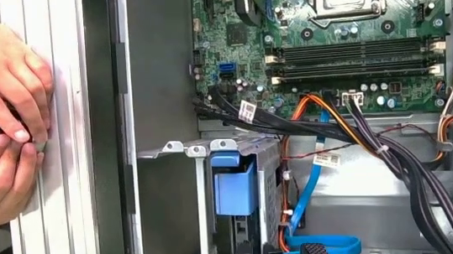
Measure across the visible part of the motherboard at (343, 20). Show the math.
Physical span ≈ 24.4 cm
Edges: (193, 20), (446, 20)
Apparent span = 446 - 193 = 253 px
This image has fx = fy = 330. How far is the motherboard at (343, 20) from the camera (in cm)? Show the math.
Depth = focal length * physical span / apparent span = 330 * 24.4 / 253 = 31.8 cm
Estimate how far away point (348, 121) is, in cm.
28.1
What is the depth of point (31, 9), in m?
0.425
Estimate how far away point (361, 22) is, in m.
0.316
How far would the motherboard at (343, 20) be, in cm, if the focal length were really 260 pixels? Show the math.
Depth = focal length * physical span / apparent span = 260 * 24.4 / 253 = 25.1 cm
